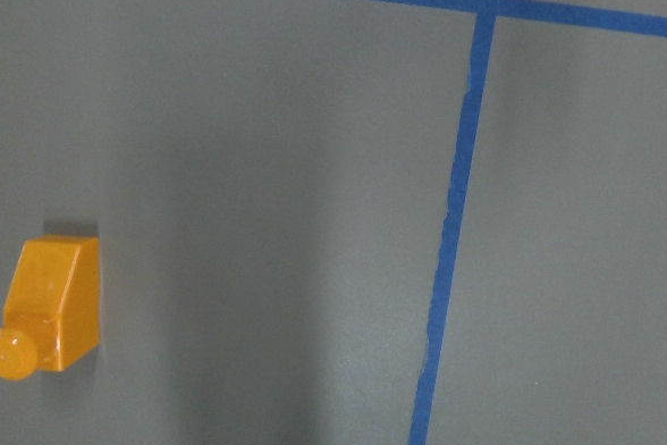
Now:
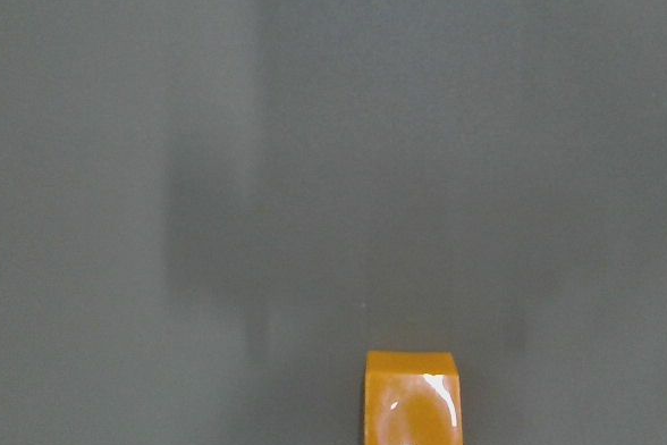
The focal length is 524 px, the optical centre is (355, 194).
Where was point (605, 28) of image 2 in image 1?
[191, 30]
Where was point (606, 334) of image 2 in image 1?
[195, 230]
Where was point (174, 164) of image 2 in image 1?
out of view
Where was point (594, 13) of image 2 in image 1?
[184, 19]
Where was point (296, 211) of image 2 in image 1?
out of view
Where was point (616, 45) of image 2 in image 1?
[198, 41]
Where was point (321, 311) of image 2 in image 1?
[14, 206]
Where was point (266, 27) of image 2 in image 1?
out of view
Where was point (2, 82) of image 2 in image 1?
out of view
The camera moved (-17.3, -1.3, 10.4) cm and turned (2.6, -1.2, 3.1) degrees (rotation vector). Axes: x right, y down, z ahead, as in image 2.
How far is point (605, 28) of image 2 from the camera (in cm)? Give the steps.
Match in image 1: (191, 30)
Lens distortion: small
Without the rotation = (191, 30) rotated by (-2.6, 1.2, -3.1) degrees = (197, 65)
Parallax in x = 197 - 605 = -408 px
Pixels from centre = 197 - 355 = -158 px
Depth = (focal length * move right - pixels from centre * move ahead) / parallax = (524 * (-17.3) - (-158) * 10.4) / (-408) = (-9065.2 - (-1643.2)) / (-408) = -7422 / (-408) = 18.2 cm
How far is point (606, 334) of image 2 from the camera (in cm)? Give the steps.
Match in image 1: (195, 230)
Lens distortion: small
Without the rotation = (195, 230) rotated by (-2.6, 1.2, -3.1) degrees = (209, 262)
Parallax in x = 209 - 606 = -397 px
Pixels from centre = 209 - 355 = -146 px
Depth = (focal length * move right - pixels from centre * move ahead) / parallax = (524 * (-17.3) - (-146) * 10.4) / (-397) = (-9065.2 - (-1518.4)) / (-397) = -7546.8 / (-397) = 19.0 cm
